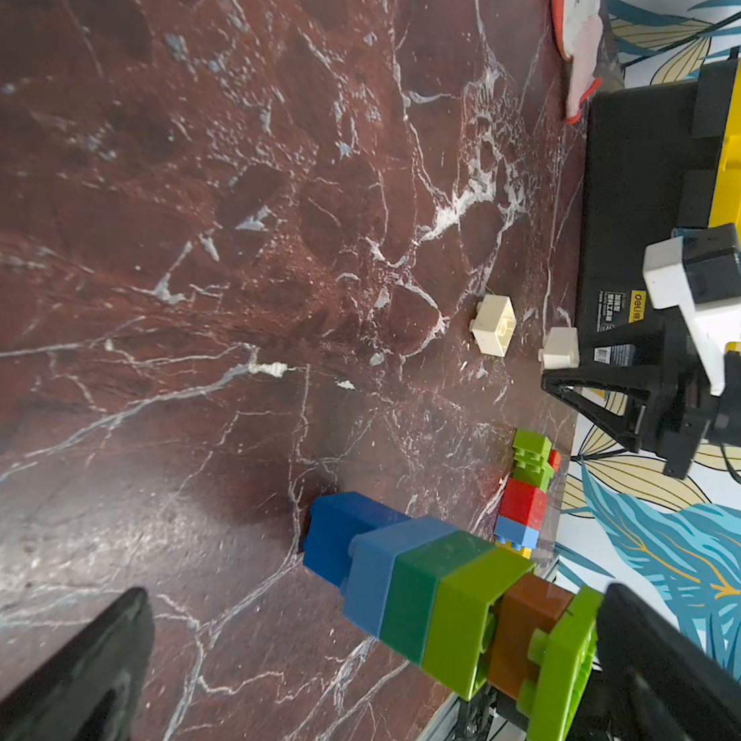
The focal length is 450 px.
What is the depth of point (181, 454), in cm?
16.3
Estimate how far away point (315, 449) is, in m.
0.222
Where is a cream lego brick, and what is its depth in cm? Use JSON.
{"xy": [494, 317], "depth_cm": 33.9}
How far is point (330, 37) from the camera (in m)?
0.189
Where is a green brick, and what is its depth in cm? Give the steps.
Pixel: (427, 563)
Edge pixels: (387, 644), (459, 530)
Span in pixels = √((459 − 387)² + (644 − 530)²) = 135 px
True span ≈ 5.4 cm
Distance from the camera = focal length × true span / span in pixels = 450 × 5.4 / 135 = 18.0 cm
